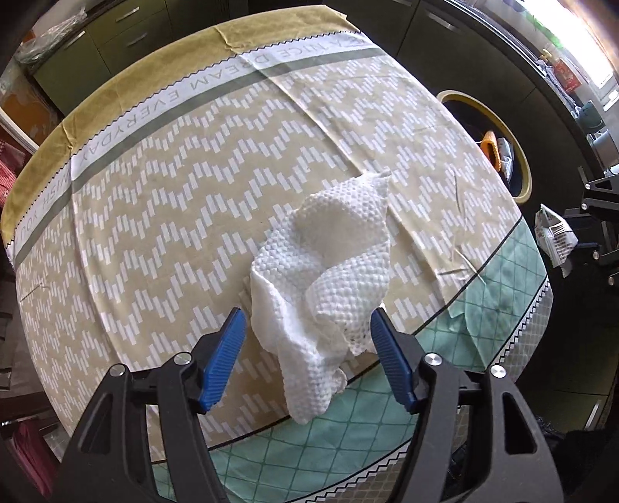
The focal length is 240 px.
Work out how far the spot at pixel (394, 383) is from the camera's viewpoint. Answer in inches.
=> Approx. 3.0 inches
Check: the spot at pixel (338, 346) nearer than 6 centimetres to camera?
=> No
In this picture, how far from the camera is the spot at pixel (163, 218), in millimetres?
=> Approx. 158 millimetres
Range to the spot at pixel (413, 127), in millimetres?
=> Approx. 198 millimetres
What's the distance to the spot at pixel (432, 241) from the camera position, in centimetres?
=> Approx. 17.1 centimetres
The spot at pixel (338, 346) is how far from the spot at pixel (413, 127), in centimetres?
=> Approx. 21.2 centimetres
